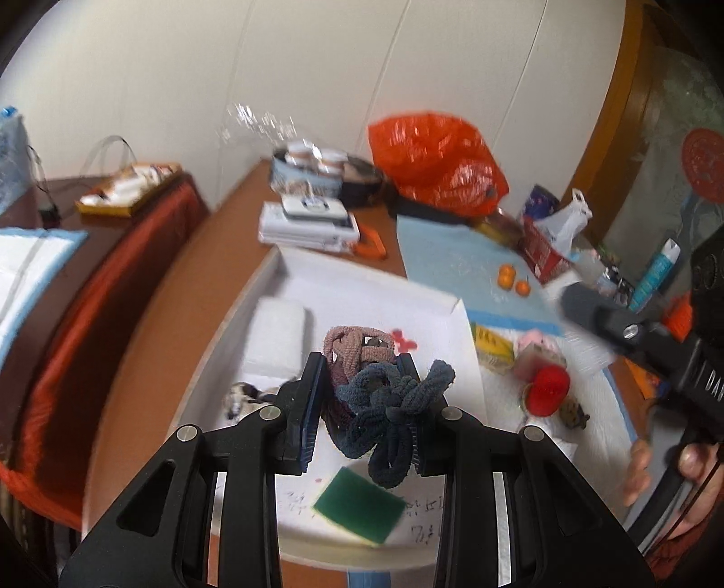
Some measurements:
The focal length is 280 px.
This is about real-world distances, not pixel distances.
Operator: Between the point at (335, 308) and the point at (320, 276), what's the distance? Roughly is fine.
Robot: 5 centimeters.
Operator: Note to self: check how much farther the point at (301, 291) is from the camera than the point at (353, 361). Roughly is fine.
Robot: 23 centimeters.
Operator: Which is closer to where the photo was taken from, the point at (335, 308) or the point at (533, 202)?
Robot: The point at (335, 308).
